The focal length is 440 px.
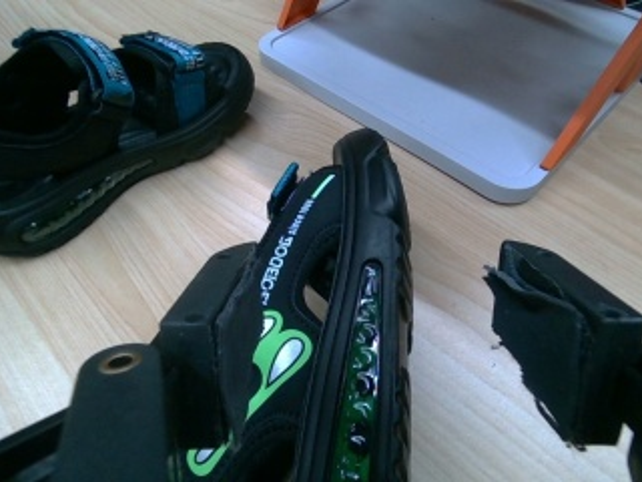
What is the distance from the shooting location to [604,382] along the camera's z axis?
6.9 cm

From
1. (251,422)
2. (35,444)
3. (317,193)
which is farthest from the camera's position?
(317,193)

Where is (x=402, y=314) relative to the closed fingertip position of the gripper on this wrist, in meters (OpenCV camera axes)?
(0.012, 0.017, 0.029)

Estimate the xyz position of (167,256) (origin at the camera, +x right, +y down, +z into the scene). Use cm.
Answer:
(-8.4, 0.8, 24.5)

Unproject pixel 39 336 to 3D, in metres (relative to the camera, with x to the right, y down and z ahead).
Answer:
(-0.138, 0.047, 0.220)

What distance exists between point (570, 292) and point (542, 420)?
0.467ft

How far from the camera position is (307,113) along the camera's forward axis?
31.2cm

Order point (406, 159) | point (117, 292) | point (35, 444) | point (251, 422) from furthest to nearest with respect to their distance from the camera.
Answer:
point (406, 159) → point (117, 292) → point (251, 422) → point (35, 444)

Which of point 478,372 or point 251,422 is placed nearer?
point 251,422

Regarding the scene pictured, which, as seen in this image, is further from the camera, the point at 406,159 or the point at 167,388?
the point at 406,159

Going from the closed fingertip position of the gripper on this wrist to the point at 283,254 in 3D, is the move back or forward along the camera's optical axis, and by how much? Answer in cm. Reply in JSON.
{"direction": "forward", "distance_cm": 4.2}

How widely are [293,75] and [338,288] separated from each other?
0.765 feet

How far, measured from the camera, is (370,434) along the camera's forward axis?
11.8 cm

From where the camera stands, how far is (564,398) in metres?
0.074

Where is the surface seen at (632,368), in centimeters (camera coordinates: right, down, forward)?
(5.0, 2.0, 6.7)

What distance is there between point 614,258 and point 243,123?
0.808ft

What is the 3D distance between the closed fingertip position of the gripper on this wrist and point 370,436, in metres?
0.047

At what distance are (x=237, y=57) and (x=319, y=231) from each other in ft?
0.637

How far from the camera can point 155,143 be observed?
0.265 m

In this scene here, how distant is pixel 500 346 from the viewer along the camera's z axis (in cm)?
20.6

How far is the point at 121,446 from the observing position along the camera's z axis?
5.1 cm

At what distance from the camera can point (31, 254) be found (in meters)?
0.244

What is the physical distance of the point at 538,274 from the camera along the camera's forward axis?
8.3cm

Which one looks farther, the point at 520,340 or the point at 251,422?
the point at 251,422

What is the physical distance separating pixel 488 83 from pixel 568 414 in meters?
0.287

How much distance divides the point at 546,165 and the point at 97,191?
0.260m

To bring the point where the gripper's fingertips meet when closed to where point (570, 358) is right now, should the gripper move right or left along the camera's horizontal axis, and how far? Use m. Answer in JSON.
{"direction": "right", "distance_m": 0.028}
